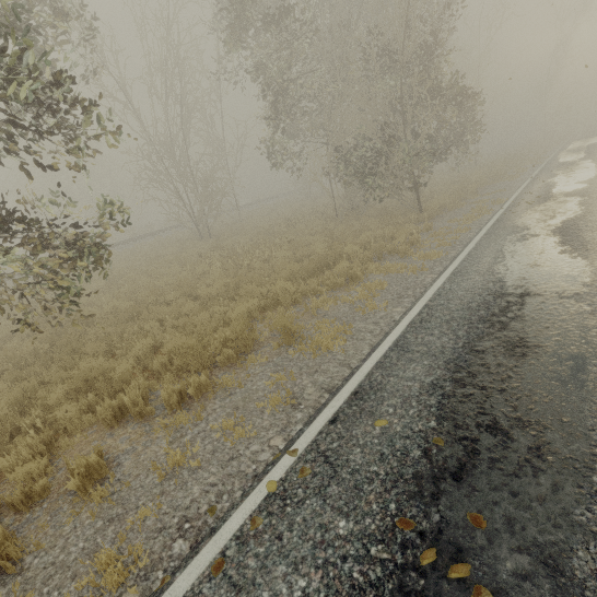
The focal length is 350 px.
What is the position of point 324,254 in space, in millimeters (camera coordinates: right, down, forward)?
(842, -1485, 12016)

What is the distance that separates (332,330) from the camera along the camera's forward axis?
271 inches

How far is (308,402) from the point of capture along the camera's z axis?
15.8ft

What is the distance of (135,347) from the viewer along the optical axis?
747cm

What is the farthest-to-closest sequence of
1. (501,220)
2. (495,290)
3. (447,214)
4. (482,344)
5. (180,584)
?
(447,214) > (501,220) > (495,290) > (482,344) > (180,584)

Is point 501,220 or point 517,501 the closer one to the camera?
point 517,501

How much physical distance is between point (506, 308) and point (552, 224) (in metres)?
5.64

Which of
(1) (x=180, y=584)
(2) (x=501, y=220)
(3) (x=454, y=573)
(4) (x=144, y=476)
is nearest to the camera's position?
(3) (x=454, y=573)

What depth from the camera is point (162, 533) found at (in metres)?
3.33

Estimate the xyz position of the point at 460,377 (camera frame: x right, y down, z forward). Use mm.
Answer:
(1998, 989, 4403)

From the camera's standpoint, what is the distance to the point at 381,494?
3.07 m

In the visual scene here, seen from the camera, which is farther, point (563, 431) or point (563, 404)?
point (563, 404)

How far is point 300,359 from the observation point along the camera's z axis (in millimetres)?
6075

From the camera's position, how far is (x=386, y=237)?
13399 millimetres

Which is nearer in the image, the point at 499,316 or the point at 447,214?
the point at 499,316

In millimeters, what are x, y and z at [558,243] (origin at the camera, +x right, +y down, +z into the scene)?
(5860, -1233, 8282)

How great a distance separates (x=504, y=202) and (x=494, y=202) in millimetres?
376

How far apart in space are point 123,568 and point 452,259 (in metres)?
9.15

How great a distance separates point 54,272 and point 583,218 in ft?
44.0

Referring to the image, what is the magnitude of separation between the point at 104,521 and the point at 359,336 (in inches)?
181
